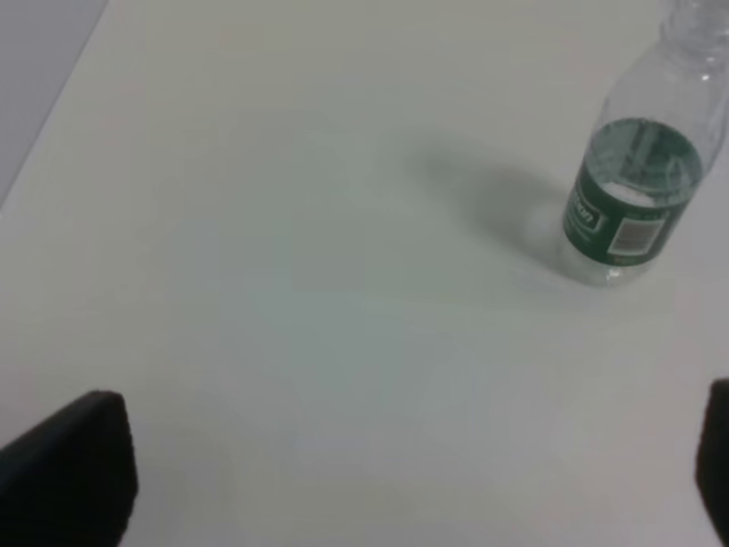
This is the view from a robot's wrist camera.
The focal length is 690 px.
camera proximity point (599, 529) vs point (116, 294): Point (599, 529).
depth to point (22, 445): 104 mm.
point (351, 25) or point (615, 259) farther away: Point (351, 25).
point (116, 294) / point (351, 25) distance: 315 mm.
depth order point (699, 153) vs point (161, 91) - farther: Point (161, 91).
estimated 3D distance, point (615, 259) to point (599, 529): 152 mm.
